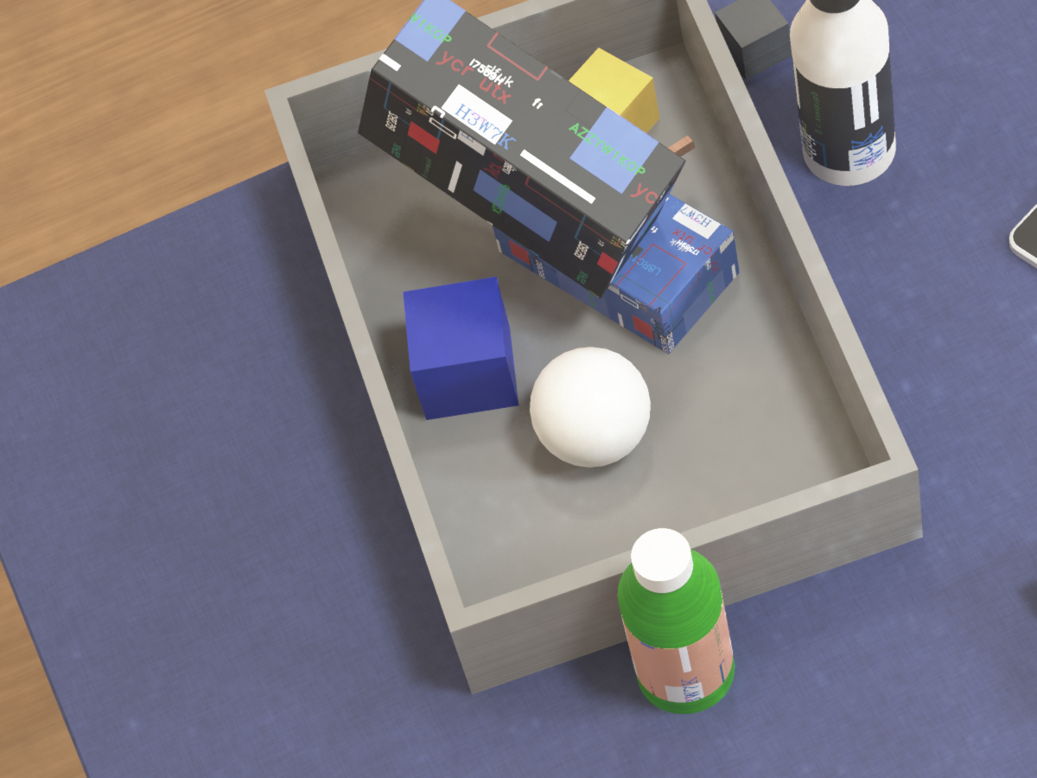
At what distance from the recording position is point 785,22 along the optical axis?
189.5 centimetres

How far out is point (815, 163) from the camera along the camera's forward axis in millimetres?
1864

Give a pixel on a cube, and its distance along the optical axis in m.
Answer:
(460, 348), 1.779 m

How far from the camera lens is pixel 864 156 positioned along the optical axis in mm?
1845

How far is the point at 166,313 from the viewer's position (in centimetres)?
188.9

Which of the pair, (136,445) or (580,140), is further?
(136,445)

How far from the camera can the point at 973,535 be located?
5.703ft

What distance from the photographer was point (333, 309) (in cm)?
187.3

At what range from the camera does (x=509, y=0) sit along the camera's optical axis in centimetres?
281.6

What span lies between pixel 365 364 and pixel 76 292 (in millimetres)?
235

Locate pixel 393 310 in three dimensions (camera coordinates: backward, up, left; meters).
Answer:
(-1.863, 0.046, 0.073)

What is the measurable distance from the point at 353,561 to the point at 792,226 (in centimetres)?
30.8

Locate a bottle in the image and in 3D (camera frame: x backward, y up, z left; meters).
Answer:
(676,624), at (-1.625, -0.120, -0.080)

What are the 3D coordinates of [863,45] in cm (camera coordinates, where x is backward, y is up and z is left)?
(-176.7, 19.0, -19.1)

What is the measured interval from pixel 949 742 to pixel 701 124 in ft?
1.397

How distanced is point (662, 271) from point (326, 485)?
22.5 centimetres

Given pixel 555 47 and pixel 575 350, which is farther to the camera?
pixel 555 47

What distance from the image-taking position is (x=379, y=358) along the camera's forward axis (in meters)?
1.848
